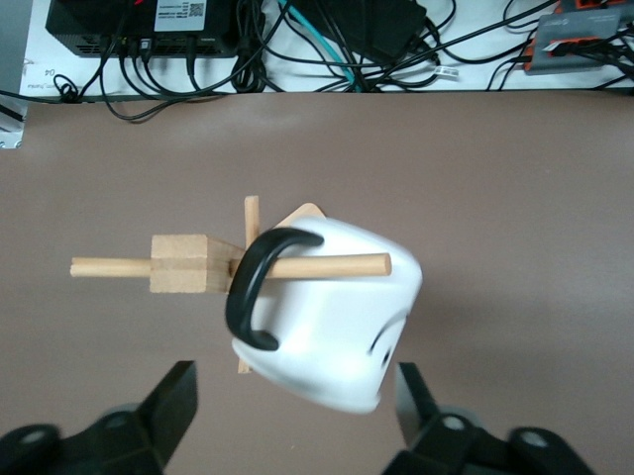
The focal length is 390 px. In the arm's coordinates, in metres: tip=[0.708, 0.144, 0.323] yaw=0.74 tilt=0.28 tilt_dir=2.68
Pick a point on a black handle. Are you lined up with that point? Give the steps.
Black handle: pixel (261, 254)
Going straight down, the gripper lands at: (306, 374)
Error right in the image ≈ -0.015 m
Error up in the image ≈ 0.057 m
Image right, in the arm's axes = (cos(yaw), sin(yaw)) = (cos(0.74), sin(0.74)) = (0.738, 0.674)
Image up, in the arm's axes = (-sin(yaw), cos(yaw)) = (-0.674, 0.738)
Move = error right × image right + error up × image up = -0.015 × (0.738, 0.674) + 0.057 × (-0.674, 0.738) = (-0.049, 0.032) m
Goal = tip + move = (0.708, 0.144) + (-0.049, 0.032) = (0.659, 0.176) m
Length of the move = √((-0.049)² + 0.032²) = 0.059 m
Lined up (within 0.02 m)? 0.059 ≥ 0.02, so no
